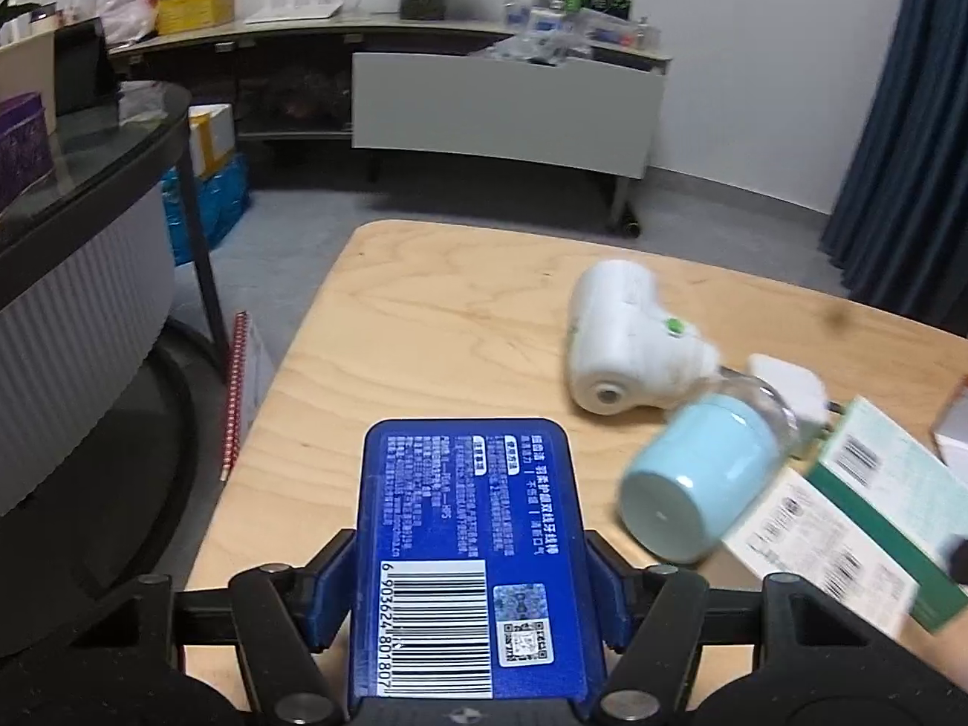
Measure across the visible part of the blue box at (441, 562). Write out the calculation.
Real size: about 5.2 cm
Edge pixels: (356, 564), (586, 560)
Apparent size = sqrt((586 - 356)^2 + (564 - 560)^2) = 230 px
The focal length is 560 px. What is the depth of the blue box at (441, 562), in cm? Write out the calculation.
Distance = focal length * real size / apparent size = 560 * 5.2 / 230 = 12.7 cm
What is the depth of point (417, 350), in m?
0.250
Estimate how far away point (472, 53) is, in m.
0.862
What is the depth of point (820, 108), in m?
1.093
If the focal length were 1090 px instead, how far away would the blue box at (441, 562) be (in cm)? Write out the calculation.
Distance = focal length * real size / apparent size = 1090 * 5.2 / 230 = 24.6 cm
